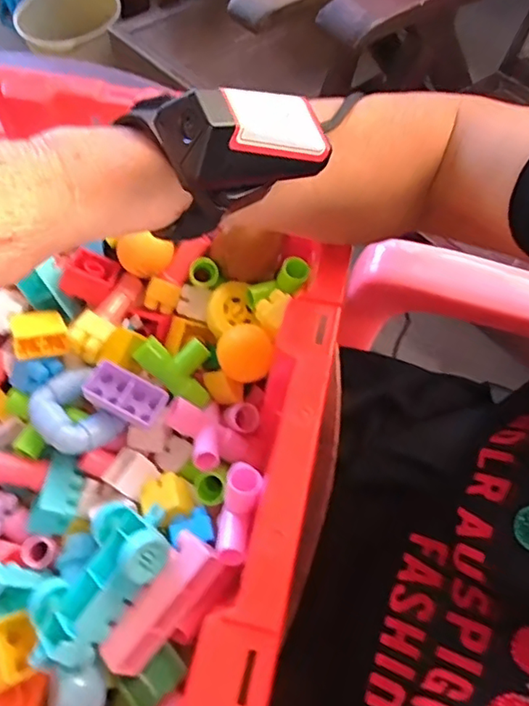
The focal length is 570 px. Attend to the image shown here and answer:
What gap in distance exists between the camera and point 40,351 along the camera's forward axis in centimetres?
37.5

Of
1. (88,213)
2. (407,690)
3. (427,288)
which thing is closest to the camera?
(88,213)

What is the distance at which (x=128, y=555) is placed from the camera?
0.306 metres

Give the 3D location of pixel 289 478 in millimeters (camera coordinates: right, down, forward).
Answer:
(12, 54, 267)

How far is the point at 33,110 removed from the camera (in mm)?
391

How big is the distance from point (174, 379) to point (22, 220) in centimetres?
19.5

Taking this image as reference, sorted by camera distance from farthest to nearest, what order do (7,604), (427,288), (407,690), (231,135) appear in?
(427,288) > (7,604) > (407,690) > (231,135)

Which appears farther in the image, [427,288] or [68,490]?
[427,288]

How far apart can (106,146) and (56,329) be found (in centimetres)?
18.1

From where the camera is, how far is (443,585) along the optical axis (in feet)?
0.908

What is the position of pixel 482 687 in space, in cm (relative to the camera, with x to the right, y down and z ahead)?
(8.7, 13.0, 24.2)

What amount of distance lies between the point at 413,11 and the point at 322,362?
580mm

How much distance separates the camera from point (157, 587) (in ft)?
1.073

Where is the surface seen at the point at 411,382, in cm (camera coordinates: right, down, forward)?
(12.8, 2.2, 49.5)

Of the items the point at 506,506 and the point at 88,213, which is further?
the point at 506,506

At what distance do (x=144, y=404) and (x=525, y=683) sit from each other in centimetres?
24.5

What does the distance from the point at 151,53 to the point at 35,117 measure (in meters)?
0.687

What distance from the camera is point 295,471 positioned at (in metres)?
0.268

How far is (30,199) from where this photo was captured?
0.685ft

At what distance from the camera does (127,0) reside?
1125 mm

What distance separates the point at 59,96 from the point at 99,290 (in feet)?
0.454

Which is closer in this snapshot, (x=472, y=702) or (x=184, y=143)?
(x=184, y=143)

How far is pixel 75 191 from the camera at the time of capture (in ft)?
0.713
